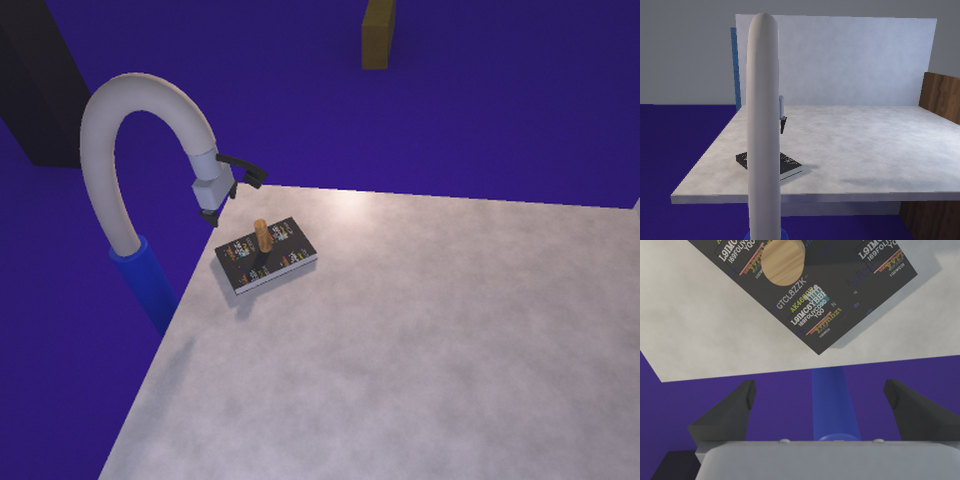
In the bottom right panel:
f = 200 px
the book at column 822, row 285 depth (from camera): 20.7 cm.
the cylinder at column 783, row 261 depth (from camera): 12.3 cm.
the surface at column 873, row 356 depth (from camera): 27.8 cm.
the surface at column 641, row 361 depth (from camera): 143.8 cm.
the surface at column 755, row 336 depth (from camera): 26.7 cm.
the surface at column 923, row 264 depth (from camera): 21.3 cm.
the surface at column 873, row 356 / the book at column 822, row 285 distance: 13.0 cm.
